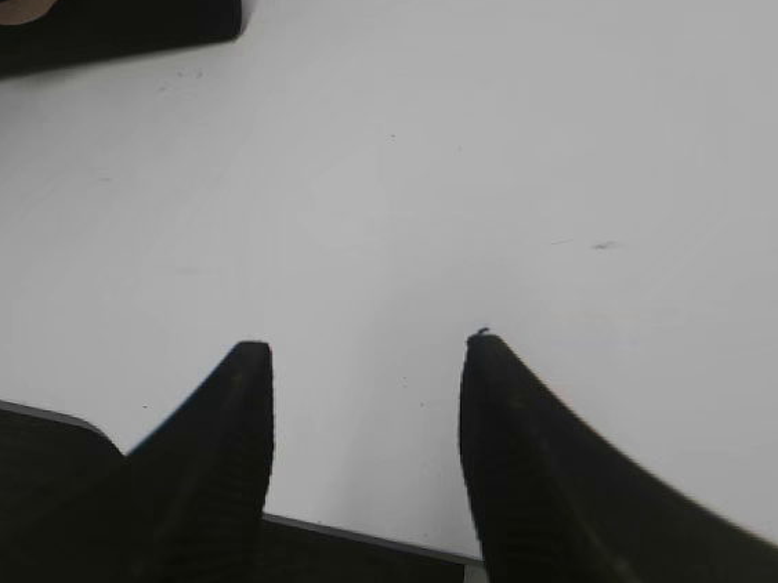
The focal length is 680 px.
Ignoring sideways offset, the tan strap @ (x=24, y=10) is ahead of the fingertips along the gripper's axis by 33 cm.
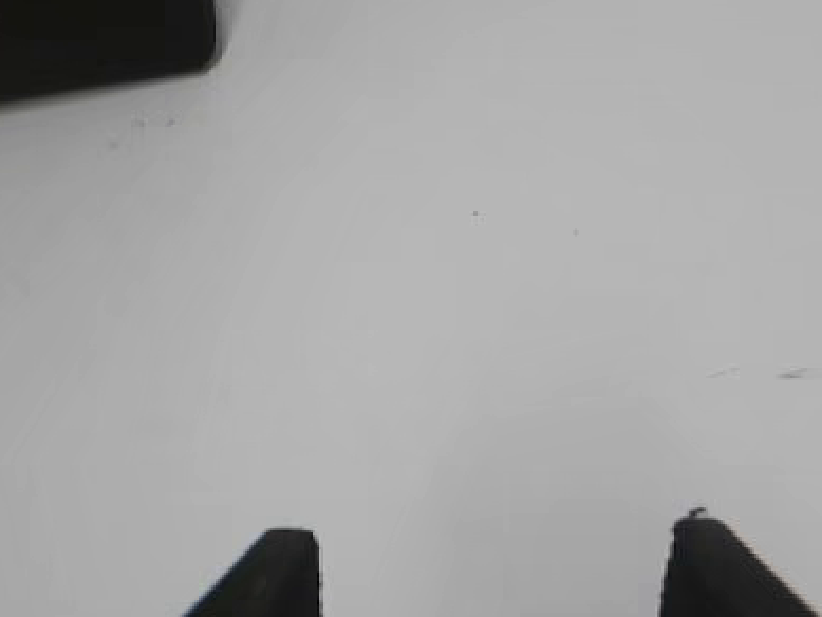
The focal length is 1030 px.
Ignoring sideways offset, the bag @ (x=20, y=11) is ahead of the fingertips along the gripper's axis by 34 cm.
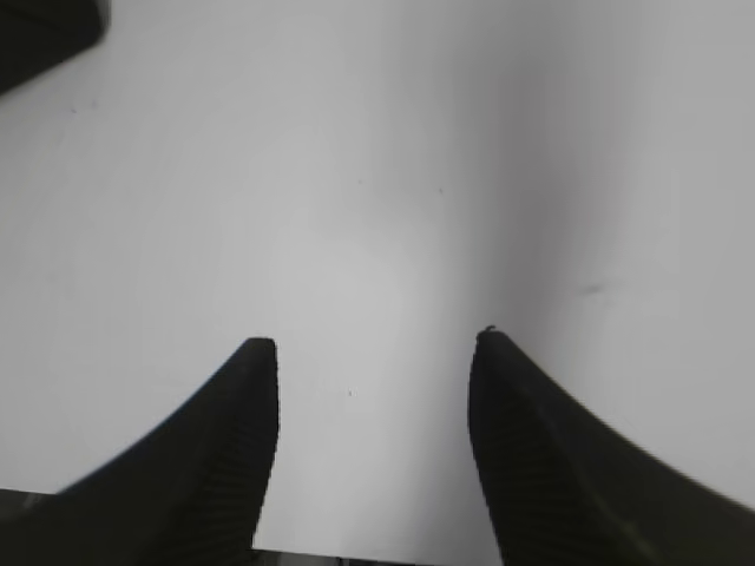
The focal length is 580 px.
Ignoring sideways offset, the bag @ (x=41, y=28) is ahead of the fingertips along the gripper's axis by 17 cm.
